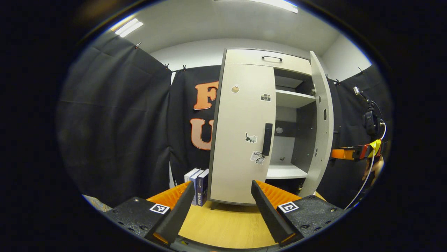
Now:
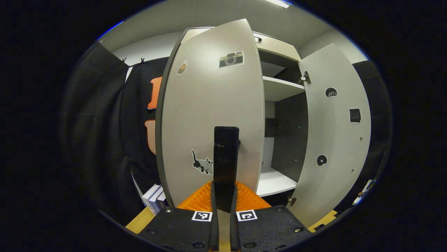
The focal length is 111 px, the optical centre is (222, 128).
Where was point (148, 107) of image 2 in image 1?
[194, 108]
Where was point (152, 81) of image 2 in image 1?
[196, 87]
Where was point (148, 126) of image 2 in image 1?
[193, 123]
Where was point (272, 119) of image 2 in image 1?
[294, 123]
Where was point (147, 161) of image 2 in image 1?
[187, 153]
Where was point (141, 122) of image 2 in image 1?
[187, 119]
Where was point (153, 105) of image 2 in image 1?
[199, 107]
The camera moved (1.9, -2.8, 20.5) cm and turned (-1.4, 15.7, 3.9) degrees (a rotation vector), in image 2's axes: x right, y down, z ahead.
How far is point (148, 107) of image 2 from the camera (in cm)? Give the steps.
Same point in image 1: (194, 108)
Lens distortion: too large to triangulate
Depth by eye ≈ 69.2 cm
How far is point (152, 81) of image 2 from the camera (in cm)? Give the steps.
Same point in image 1: (196, 87)
Lens distortion: too large to triangulate
Depth by eye ≈ 69.3 cm
